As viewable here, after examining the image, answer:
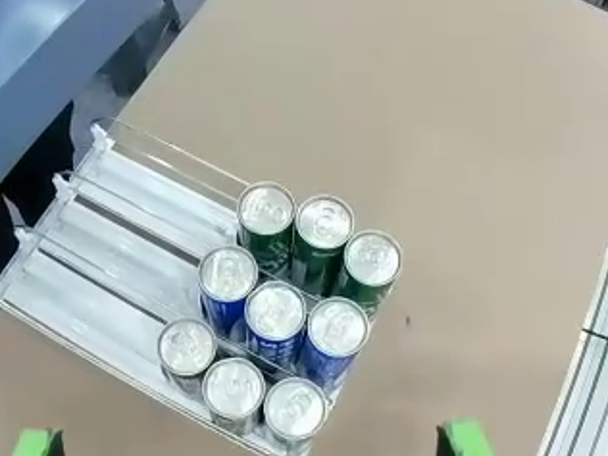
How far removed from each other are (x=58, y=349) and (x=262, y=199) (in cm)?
27.7

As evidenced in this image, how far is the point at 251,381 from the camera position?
56.5cm

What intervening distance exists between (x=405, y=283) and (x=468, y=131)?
0.218 metres

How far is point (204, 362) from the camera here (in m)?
0.569

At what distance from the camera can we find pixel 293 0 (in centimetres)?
89.7

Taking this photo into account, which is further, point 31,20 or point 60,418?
point 60,418

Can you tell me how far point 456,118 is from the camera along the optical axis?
837mm

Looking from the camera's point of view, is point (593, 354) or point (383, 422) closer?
point (383, 422)

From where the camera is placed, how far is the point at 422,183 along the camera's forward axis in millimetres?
797

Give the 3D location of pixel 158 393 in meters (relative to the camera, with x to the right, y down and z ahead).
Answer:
(-0.145, 0.167, 0.674)

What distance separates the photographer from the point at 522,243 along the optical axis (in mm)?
775

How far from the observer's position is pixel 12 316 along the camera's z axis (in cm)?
69.6

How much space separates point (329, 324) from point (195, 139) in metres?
0.328

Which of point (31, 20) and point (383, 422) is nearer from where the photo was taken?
point (31, 20)

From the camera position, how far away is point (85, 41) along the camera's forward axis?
20.26 inches

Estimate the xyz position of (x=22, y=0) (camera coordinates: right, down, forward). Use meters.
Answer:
(-0.265, -0.217, 0.597)

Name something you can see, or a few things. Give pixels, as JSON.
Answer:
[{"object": "small clear dispenser", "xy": [99, 260]}]

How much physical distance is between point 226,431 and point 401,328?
212 millimetres
